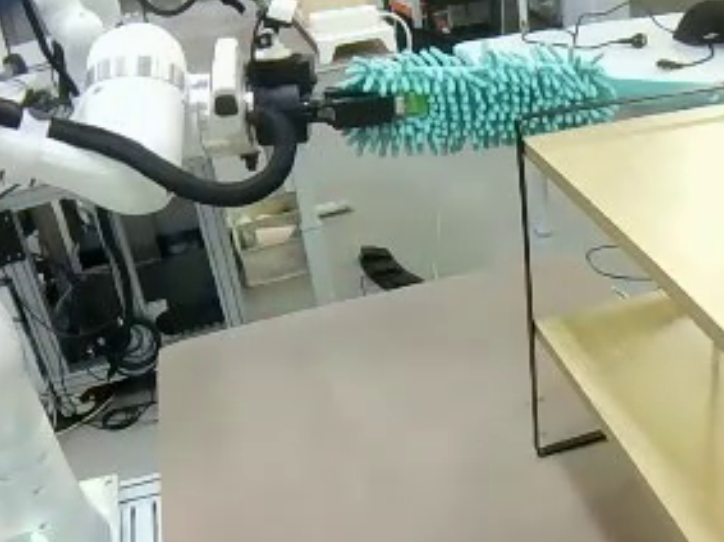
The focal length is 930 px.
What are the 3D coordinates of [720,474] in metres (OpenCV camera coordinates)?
(0.252, 0.141, 0.614)

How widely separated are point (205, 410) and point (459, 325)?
0.32 m

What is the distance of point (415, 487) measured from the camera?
89.9cm

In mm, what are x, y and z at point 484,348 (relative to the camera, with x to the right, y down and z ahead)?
(143, 90, 1081)

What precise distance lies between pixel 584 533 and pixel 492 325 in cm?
36.9

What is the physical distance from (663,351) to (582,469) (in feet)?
0.60

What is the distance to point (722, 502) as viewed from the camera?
594 millimetres

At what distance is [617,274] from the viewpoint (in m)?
1.15

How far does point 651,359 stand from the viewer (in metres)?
0.75

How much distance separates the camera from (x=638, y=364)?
2.456 ft

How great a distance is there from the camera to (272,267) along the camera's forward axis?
2.78 m

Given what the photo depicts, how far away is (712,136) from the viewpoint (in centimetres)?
66.5

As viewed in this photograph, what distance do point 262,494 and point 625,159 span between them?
20.22 inches

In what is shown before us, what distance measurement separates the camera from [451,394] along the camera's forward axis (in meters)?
1.01

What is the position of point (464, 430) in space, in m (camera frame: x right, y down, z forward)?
(0.106, 0.166, 0.957)

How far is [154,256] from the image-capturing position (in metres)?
2.84

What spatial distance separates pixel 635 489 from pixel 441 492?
0.619 ft
